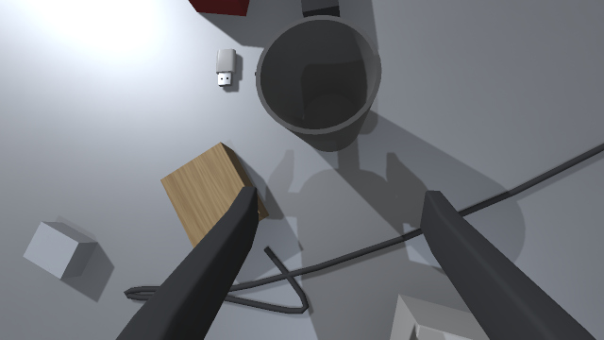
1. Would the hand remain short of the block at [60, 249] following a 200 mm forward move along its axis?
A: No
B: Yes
A
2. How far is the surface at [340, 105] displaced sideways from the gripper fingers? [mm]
9 mm to the right.
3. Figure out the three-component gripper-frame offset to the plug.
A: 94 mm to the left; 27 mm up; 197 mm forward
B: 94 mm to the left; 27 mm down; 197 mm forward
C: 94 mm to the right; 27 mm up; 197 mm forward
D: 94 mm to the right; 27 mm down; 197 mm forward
A
